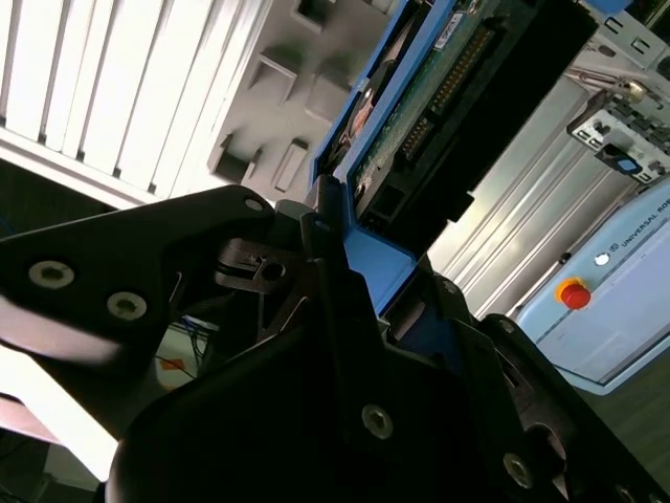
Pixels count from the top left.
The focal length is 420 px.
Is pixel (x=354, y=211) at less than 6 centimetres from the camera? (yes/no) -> No
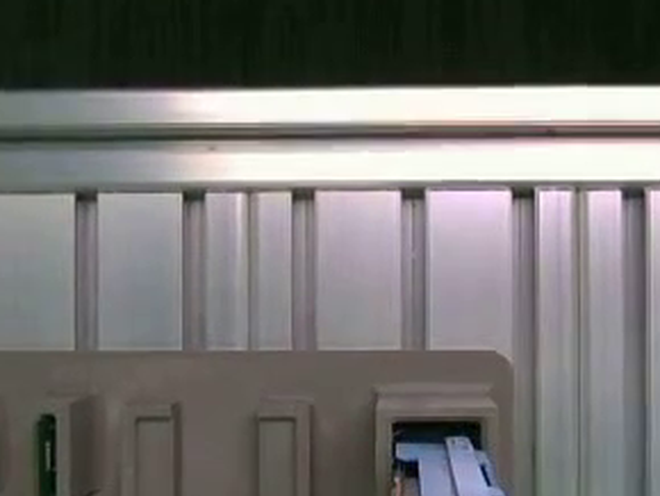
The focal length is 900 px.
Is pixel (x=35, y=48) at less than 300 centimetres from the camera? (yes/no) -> Yes
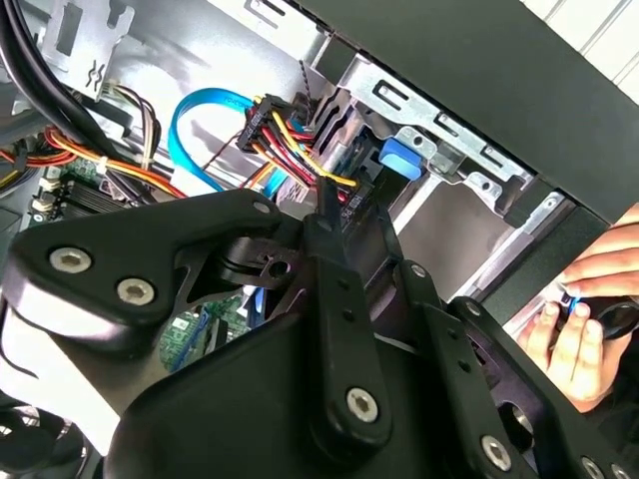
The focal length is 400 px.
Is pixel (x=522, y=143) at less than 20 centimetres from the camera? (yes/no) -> Yes
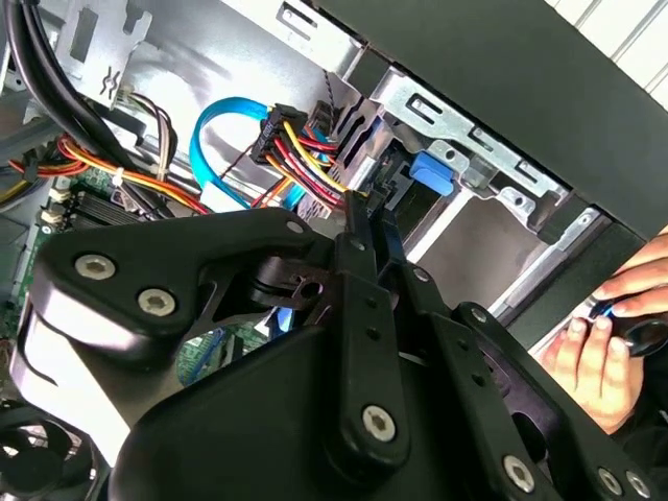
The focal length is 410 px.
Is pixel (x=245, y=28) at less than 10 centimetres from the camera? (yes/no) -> No
